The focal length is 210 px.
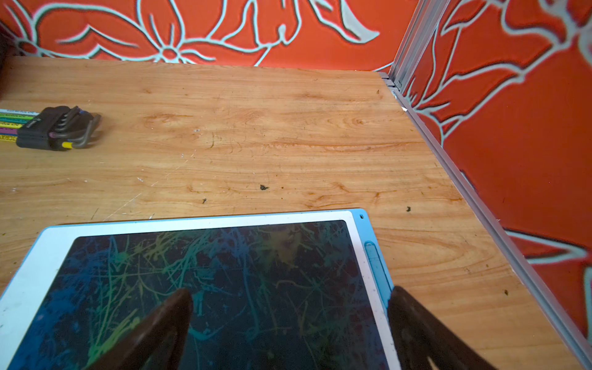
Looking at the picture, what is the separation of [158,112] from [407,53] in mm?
449

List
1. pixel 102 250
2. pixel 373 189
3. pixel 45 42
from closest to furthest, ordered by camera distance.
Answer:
1. pixel 102 250
2. pixel 373 189
3. pixel 45 42

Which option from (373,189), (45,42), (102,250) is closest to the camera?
(102,250)

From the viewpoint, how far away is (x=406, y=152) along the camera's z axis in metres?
0.27

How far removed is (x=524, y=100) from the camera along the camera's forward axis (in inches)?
9.68

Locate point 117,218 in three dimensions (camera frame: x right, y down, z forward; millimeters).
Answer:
(-157, 31, 188)

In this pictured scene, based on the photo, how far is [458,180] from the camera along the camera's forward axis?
11.00 inches

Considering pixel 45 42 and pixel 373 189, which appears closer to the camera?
pixel 373 189

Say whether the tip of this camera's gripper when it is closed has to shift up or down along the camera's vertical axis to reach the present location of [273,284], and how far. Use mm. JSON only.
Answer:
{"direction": "down", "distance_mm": 24}

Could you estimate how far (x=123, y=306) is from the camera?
14.5cm

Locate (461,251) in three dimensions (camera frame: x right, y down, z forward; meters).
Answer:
(0.160, 0.061, 0.193)

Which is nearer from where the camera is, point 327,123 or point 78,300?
point 78,300

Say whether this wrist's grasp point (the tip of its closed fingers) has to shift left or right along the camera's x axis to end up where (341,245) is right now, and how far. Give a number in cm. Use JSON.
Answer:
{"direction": "right", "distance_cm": 4.5}

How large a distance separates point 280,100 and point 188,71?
0.18 m

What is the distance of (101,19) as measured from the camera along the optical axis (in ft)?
1.09

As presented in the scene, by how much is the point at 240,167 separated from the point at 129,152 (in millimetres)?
128

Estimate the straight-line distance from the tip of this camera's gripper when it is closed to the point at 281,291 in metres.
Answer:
0.07

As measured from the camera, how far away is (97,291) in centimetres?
14.9

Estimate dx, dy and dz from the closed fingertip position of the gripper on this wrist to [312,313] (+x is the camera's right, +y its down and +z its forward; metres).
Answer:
(0.015, 0.039, 0.056)

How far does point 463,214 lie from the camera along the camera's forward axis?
220mm

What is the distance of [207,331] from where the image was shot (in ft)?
0.46

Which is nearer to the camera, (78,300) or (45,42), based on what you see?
(78,300)

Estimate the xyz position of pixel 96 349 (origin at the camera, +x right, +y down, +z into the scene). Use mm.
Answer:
(-122, 98, 130)

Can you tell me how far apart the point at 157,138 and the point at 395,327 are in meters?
0.29

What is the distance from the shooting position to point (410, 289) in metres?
0.17

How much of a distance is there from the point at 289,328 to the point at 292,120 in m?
0.23

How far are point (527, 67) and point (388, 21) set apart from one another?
0.22 meters
